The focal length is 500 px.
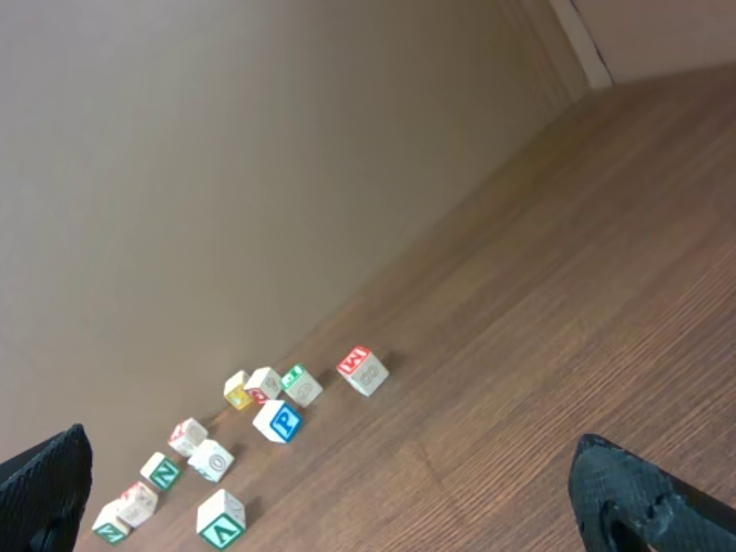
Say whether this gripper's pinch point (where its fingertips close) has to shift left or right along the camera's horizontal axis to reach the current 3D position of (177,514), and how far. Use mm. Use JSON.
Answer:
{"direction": "left", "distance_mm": 191}

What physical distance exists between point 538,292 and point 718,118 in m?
0.228

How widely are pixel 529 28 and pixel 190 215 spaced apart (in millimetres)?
485

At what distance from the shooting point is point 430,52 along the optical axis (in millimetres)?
613

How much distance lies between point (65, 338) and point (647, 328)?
22.81 inches

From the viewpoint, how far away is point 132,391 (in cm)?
59.5

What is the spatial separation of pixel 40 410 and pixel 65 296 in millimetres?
146

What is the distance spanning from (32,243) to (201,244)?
0.182 m

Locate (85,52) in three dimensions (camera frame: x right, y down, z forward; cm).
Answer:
(-29.5, -23.3, 49.4)

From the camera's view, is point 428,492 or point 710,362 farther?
point 428,492

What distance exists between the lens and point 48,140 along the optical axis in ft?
1.644

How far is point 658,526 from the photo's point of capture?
0.074 m

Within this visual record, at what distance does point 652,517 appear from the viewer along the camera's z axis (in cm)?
7.5

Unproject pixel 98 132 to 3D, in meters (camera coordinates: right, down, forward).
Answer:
(-0.292, -0.156, 0.516)

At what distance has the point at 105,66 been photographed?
50.3 cm

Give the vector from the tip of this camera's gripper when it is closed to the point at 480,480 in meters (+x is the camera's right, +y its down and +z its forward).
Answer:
(0.076, 0.092, 0.217)

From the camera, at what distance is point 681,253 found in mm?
357

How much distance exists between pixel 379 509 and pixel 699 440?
0.195 metres

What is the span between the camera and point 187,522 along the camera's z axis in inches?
18.80

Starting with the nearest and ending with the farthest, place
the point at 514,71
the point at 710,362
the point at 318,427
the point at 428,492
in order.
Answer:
1. the point at 710,362
2. the point at 428,492
3. the point at 318,427
4. the point at 514,71

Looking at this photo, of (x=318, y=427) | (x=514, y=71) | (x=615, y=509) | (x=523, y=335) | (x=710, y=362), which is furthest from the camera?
(x=514, y=71)

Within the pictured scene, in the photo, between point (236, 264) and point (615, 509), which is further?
point (236, 264)

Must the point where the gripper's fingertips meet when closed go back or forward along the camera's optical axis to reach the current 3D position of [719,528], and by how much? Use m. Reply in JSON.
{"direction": "back", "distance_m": 0.030}

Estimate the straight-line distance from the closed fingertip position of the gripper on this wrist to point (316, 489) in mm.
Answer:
335

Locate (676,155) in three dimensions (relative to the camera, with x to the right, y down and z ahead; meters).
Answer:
(0.268, -0.105, 0.451)

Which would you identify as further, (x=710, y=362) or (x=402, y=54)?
(x=402, y=54)

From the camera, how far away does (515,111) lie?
0.664 m
